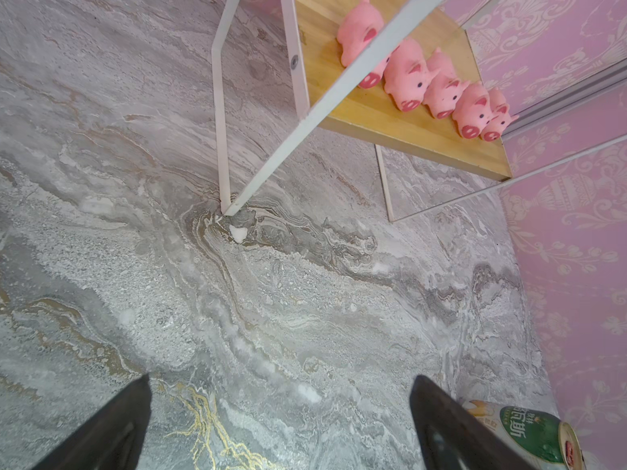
(1) vertical gripper-frame offset to the green-gold can?
Solution: down by 26.4 cm
(2) how much do we shift the wrist sideways to center the fingers on the pink pig at pixel 445,89
Solution: right by 13.3 cm
(3) From the jaws, how far left or right is the green-gold can?
Solution: right by 31.1 cm
(4) Would the hand remain short of the pink pig at pixel 445,89 following a 8 cm forward move along its axis? Reply YES or NO.
Solution: YES
(5) What is the remaining forward travel for the fingers to reach the green-gold can?
Solution: 13.4 cm
